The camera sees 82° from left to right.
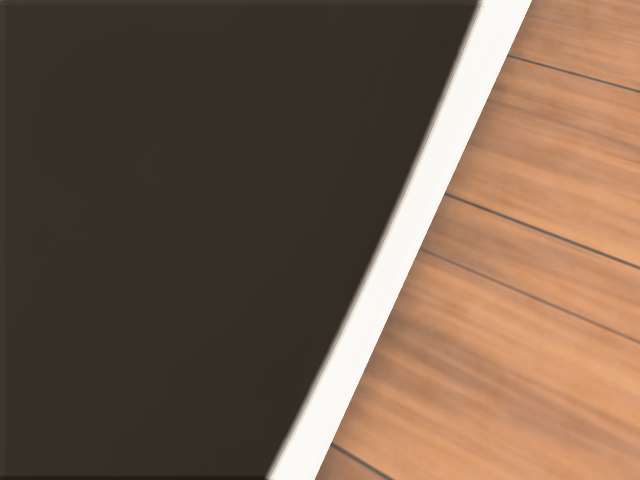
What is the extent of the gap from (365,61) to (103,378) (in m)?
0.146

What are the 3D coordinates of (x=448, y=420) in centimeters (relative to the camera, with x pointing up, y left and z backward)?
(-28.2, -20.1, -57.9)

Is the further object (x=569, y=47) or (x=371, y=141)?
(x=569, y=47)

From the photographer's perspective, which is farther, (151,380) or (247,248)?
(247,248)

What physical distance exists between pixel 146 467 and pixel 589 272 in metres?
0.720

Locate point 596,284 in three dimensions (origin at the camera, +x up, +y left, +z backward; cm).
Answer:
(-7.5, -46.3, -62.0)

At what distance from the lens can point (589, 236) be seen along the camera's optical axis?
64.8cm

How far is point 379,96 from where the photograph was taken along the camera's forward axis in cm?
19.8

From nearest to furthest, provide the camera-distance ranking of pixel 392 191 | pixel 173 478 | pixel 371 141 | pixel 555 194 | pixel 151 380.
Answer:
pixel 151 380 → pixel 173 478 → pixel 371 141 → pixel 392 191 → pixel 555 194

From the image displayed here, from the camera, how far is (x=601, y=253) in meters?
0.636

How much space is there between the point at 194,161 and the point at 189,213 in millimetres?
13

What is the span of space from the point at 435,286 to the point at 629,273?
1.043 feet

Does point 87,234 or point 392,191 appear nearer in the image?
point 87,234

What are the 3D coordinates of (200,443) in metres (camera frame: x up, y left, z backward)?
(-0.091, 0.053, -0.165)

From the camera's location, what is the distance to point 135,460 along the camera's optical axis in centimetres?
11.5

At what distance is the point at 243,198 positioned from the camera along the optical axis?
0.109m

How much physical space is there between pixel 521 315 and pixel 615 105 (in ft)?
1.547

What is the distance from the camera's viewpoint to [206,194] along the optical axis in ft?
0.300

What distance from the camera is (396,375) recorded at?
23.97 inches

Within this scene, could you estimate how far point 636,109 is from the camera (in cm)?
71.8

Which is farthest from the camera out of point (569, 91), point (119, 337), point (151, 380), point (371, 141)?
point (569, 91)

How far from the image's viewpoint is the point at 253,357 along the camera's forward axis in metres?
0.185

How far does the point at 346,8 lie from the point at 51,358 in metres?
0.123
